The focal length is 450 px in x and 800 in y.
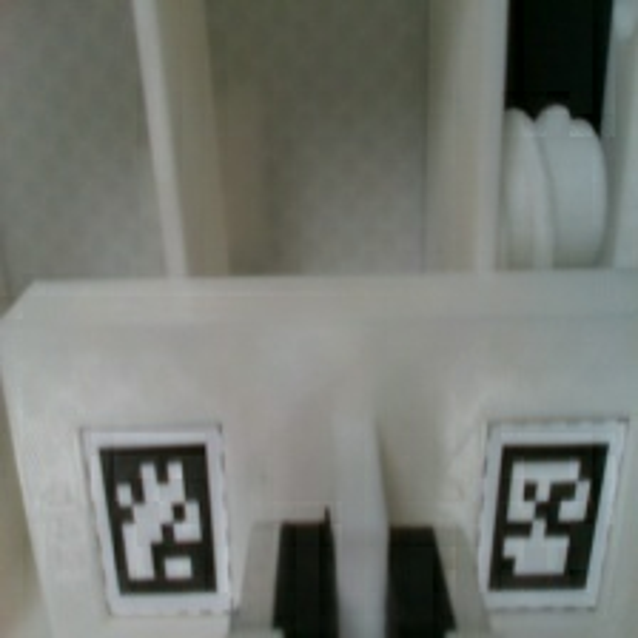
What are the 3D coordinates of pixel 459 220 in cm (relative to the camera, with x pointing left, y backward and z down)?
(-3.0, -9.8, -1.1)

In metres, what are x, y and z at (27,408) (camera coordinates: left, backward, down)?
(0.048, -0.073, 0.009)

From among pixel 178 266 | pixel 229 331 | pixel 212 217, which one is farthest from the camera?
pixel 212 217

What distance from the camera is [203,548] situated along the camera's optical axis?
79 millimetres

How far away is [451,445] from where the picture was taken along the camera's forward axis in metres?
0.075

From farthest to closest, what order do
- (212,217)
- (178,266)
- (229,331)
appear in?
(212,217) > (178,266) > (229,331)

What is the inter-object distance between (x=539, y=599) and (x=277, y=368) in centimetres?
5.3

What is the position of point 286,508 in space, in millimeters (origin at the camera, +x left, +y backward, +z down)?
(6, -77, 19)

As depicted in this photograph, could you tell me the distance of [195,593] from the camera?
0.266 feet

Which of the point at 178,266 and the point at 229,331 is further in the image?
the point at 178,266

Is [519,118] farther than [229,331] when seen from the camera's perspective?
Yes

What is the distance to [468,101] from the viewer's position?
9.0 cm

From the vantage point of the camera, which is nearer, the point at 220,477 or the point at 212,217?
the point at 220,477

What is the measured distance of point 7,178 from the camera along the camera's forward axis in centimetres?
12.7

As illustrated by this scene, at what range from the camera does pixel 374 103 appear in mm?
125

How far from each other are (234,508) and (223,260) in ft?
0.190

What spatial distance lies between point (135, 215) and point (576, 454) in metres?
0.115

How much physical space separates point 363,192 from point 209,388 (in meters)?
0.070

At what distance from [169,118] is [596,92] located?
0.113m

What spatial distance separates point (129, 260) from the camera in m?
0.133

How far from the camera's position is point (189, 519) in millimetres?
78

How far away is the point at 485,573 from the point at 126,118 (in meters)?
0.109

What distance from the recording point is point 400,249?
0.134m
